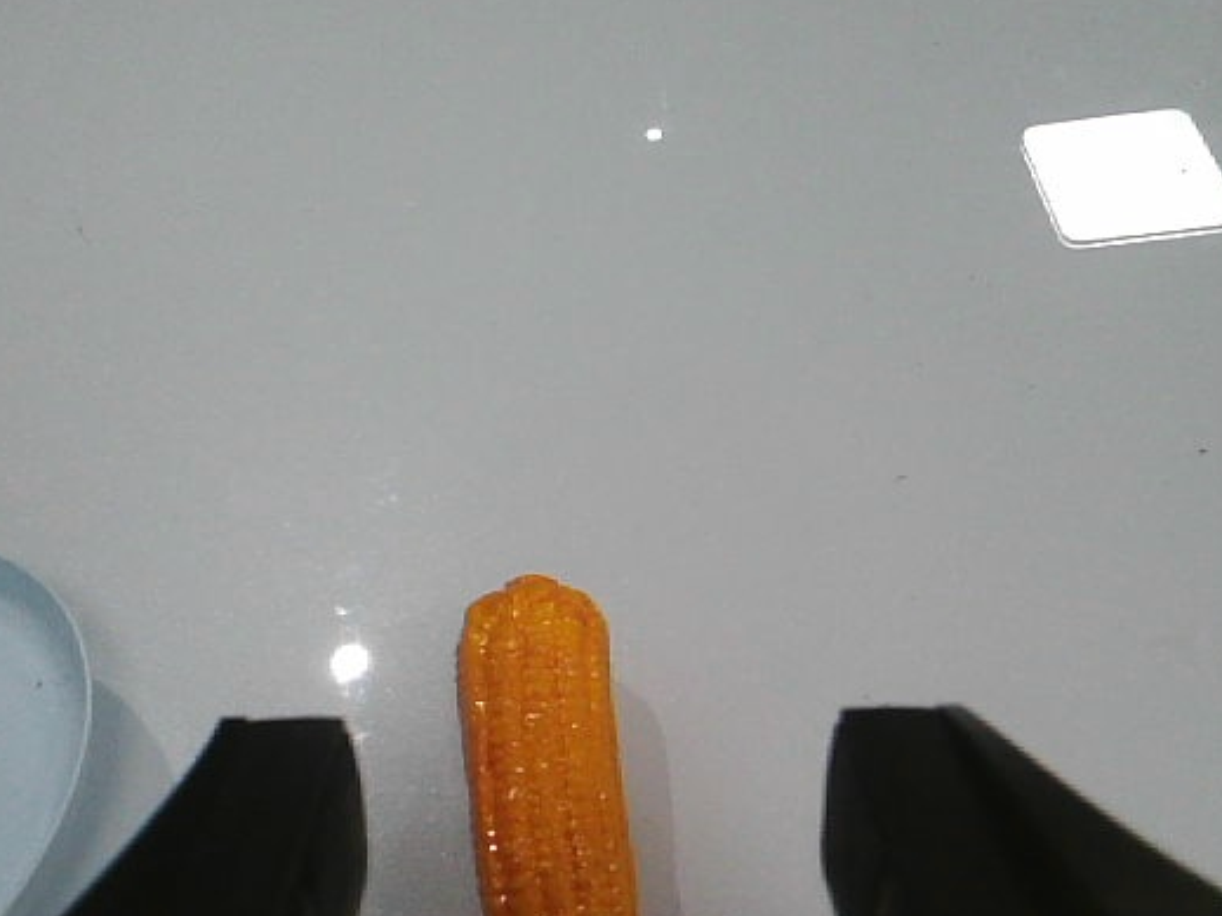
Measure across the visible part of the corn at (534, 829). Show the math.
Physical size ≈ 3.9 cm
Endpoints: (476, 836), (624, 820)
Apparent size = √((624 − 476)² + (836 − 820)²) = 149 px
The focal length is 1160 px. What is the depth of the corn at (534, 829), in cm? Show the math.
Depth = focal length × physical size / apparent size = 1160 × 3.9 / 149 = 30.4 cm
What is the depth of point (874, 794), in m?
0.100
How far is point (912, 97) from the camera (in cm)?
52.1
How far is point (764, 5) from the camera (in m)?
0.575
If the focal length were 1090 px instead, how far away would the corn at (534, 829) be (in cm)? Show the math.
Depth = focal length × physical size / apparent size = 1090 × 3.9 / 149 = 28.5 cm
